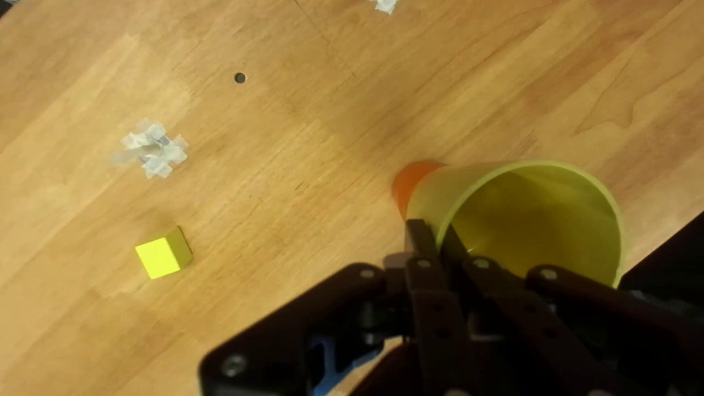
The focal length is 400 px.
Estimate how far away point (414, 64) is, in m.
0.375
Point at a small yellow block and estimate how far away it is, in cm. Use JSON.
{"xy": [165, 253], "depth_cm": 36.0}
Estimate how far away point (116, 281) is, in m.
0.390
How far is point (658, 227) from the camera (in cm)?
46.6
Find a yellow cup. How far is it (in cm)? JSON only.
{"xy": [529, 210], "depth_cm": 21.0}
